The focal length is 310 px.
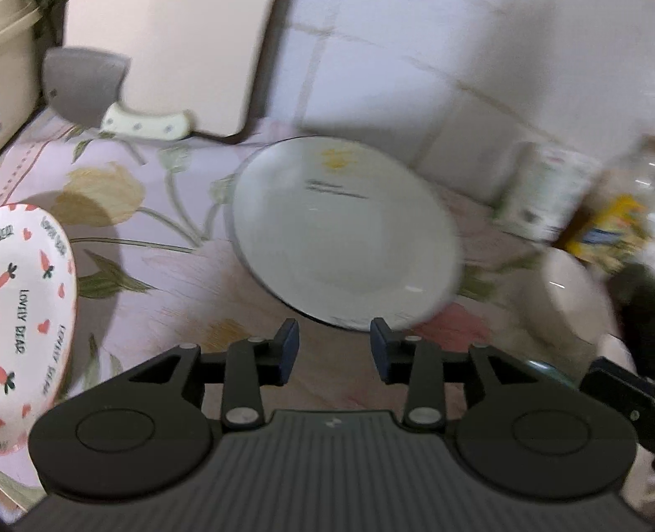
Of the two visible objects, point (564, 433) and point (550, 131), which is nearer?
point (564, 433)

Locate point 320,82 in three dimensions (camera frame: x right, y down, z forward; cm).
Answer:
(-0.8, -19.8, 29.7)

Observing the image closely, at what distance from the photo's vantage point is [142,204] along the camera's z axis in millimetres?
235

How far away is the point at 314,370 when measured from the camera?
0.685ft

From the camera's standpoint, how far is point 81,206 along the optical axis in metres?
0.213

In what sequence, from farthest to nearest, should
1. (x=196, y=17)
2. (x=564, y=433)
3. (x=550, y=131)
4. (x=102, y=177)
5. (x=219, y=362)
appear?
1. (x=550, y=131)
2. (x=102, y=177)
3. (x=196, y=17)
4. (x=219, y=362)
5. (x=564, y=433)

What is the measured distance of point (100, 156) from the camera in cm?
24.1

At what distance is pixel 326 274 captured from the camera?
25.3cm

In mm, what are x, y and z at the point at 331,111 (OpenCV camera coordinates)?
(4, -176, 325)

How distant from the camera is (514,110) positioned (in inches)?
10.95

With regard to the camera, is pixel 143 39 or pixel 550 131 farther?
pixel 550 131

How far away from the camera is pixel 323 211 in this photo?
288 millimetres

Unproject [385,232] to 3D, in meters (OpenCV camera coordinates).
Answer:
(0.054, -0.031, 0.287)

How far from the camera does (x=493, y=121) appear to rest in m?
0.297

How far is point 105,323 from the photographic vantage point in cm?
17.8

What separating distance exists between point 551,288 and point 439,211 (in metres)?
0.137

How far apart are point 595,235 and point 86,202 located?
60.8 cm

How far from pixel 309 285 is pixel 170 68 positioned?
10.10 inches

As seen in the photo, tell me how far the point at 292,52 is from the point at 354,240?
209mm

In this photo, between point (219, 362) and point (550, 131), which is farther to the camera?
point (550, 131)

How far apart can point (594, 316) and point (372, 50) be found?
15.24 inches

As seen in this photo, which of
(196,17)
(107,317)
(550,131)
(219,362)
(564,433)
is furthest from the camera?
(550,131)

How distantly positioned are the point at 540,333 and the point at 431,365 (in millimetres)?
279
